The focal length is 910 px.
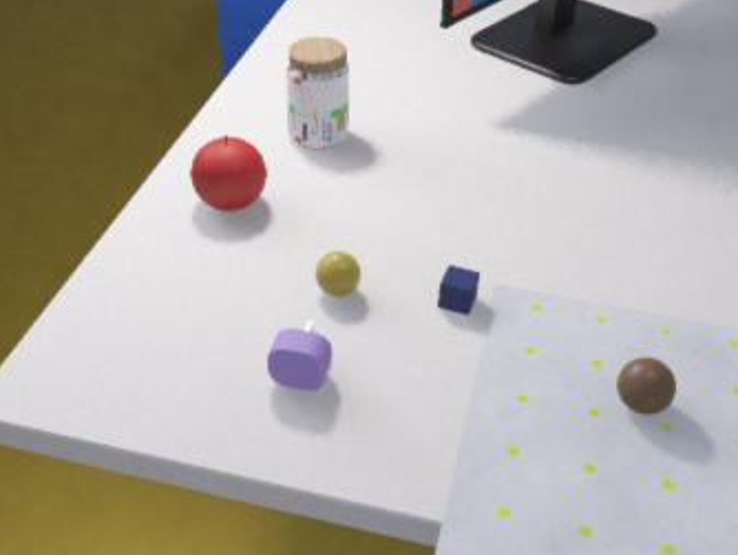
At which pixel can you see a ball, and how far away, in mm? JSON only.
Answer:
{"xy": [646, 385], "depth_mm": 671}

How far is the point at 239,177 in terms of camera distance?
840 millimetres

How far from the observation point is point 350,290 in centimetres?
77.6

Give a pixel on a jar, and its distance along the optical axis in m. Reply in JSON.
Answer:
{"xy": [317, 91], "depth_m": 0.921}

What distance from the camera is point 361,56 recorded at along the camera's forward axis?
44.97 inches

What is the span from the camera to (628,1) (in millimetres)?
1296

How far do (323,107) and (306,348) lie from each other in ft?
1.108

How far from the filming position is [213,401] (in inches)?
27.37

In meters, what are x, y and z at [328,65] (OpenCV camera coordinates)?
(-0.041, -0.213, 0.907)

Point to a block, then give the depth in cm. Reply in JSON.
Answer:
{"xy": [458, 290], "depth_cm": 76.4}

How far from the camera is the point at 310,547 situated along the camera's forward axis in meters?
1.619

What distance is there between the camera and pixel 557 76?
1.098 m

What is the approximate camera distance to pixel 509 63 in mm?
1138

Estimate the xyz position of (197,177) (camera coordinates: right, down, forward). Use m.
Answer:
(-0.160, -0.093, 0.847)

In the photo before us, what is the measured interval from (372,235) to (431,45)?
16.27 inches
